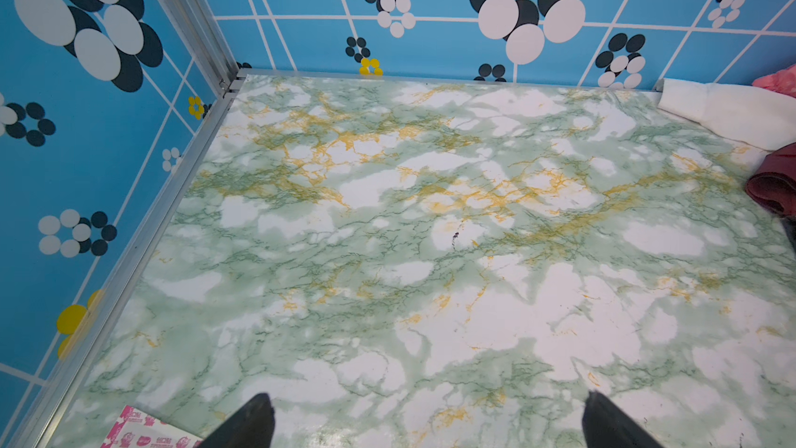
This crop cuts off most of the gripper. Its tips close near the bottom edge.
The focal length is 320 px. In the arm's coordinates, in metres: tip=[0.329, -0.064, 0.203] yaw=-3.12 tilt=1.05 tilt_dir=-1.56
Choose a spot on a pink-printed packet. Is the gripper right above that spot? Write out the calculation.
Pink-printed packet: at (144, 446)
Where the gripper would land: (414, 438)
Offset right in the picture ≈ -0.210 m
Offset up in the picture ≈ -0.003 m
Picture right, in the arm's axes = (cos(yaw), sin(yaw)) = (cos(-3.12), sin(-3.12)) = (-1.000, -0.022)
Picture up, in the arm's axes = (-sin(yaw), cos(yaw)) = (0.022, -1.000)
Move = offset right * picture right + offset up * picture up = -0.210 * (-1.000, -0.022) + (-0.003) * (0.022, -1.000) = (0.210, 0.008) m
Target = tip + move = (0.329, -0.064) + (0.210, 0.008) = (0.539, -0.056) m
Length of the move = sqrt(0.210^2 + 0.008^2) = 0.210 m
Lined up (within 0.02 m)? 0.210 >= 0.02, so no
